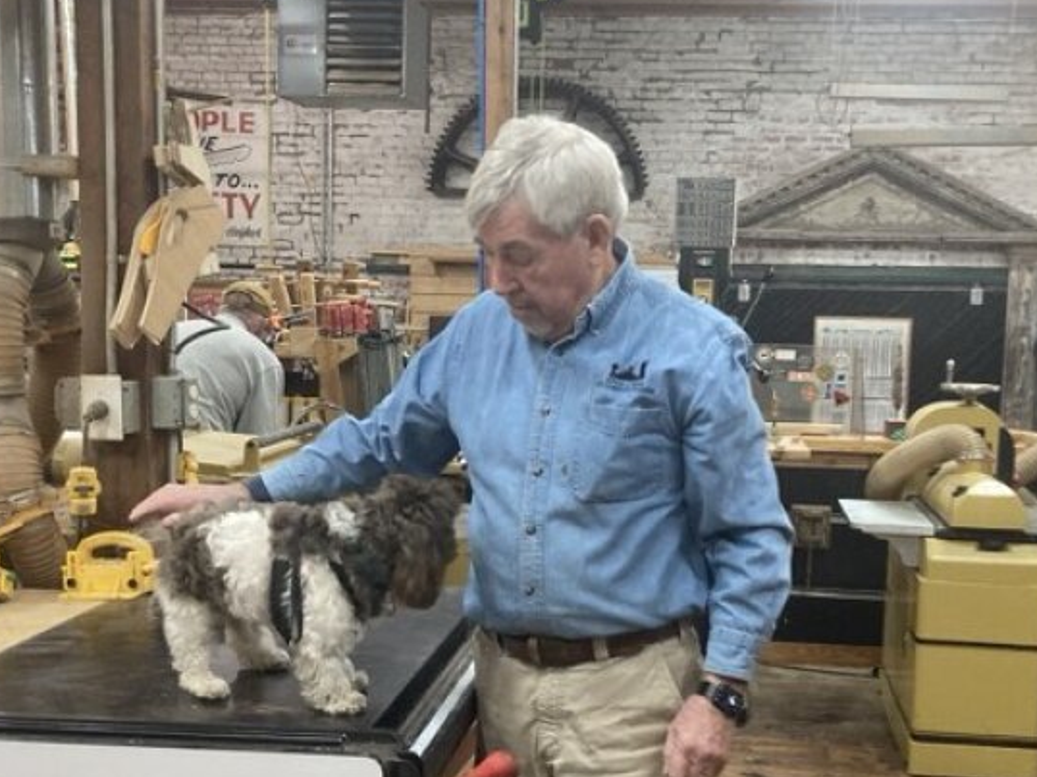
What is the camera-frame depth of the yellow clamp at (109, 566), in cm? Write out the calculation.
Opposite edges: (62, 567), (156, 567)
Real size across the view: about 19.2 cm
Apparent size = 156 - 62 = 94 px
Focal length: about 1290 px
Depth = focal length * real size / apparent size = 1290 * 19.2 / 94 = 263.5 cm
